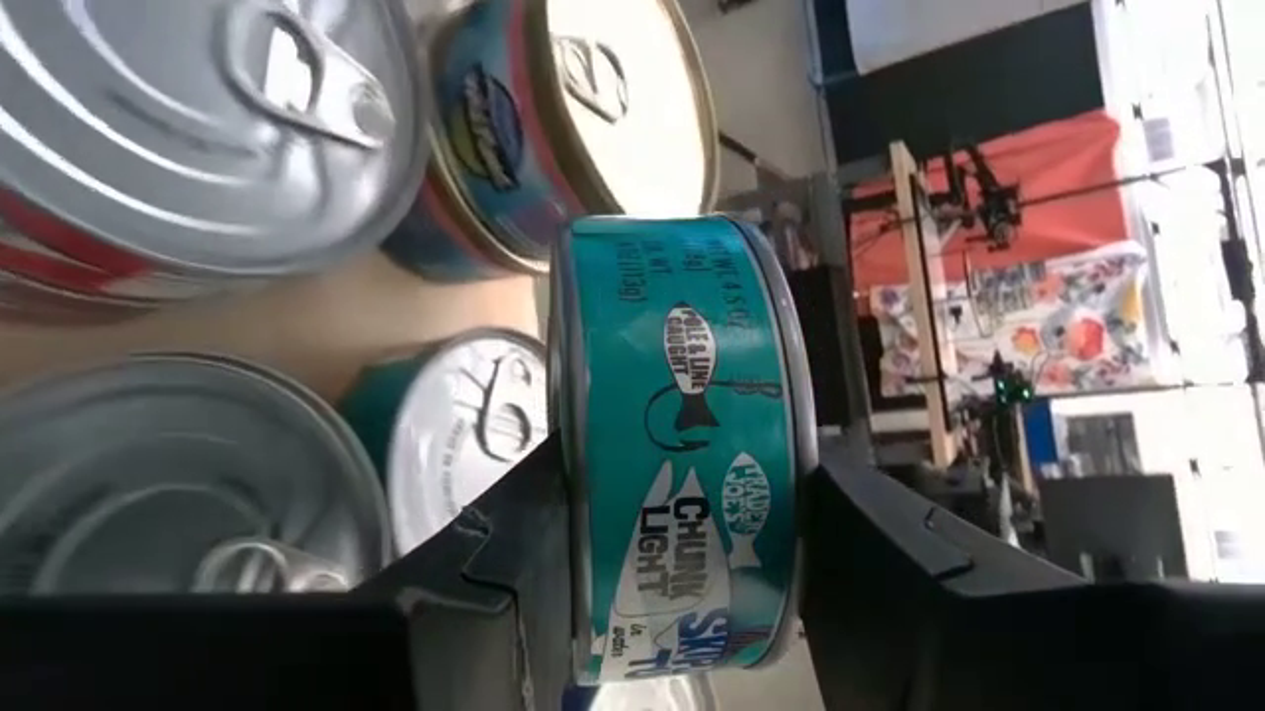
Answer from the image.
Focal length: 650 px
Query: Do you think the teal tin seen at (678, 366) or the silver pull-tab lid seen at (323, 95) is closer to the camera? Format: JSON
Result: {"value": "teal tin"}
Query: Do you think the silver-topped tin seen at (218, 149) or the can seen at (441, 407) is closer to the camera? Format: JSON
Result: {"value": "silver-topped tin"}
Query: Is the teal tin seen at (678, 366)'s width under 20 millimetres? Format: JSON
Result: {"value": false}
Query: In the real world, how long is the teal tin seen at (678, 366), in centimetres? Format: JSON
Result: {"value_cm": 6.9}
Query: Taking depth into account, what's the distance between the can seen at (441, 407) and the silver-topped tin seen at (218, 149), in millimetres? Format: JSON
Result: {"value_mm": 86}
